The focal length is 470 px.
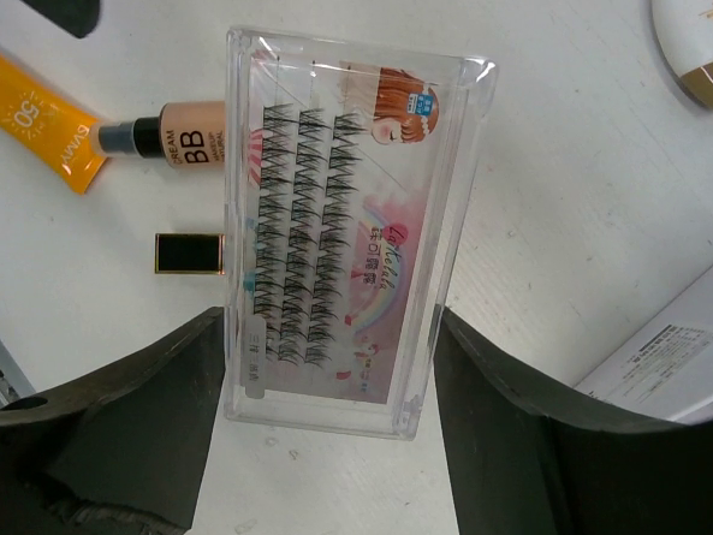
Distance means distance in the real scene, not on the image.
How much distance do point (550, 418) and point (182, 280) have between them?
0.251 m

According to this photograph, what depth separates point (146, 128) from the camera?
0.826ft

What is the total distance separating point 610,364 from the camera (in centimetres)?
25.8

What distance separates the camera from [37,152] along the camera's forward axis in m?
0.271

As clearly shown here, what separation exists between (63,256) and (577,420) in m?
0.303

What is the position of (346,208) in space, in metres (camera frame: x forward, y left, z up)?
(0.124, 0.003, 0.016)

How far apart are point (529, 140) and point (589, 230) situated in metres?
0.063

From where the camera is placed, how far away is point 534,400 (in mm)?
79

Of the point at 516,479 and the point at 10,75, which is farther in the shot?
the point at 10,75

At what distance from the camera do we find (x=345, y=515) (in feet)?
0.901

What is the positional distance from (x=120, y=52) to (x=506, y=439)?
309mm

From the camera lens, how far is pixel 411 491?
0.274 meters

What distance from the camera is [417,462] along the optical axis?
0.898 feet

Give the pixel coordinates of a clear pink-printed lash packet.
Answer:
(351, 230)

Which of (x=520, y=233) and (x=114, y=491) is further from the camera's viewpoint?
(x=520, y=233)

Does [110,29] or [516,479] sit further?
[110,29]

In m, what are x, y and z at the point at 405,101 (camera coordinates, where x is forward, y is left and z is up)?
(0.115, -0.012, 0.040)

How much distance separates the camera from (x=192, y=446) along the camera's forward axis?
112 millimetres
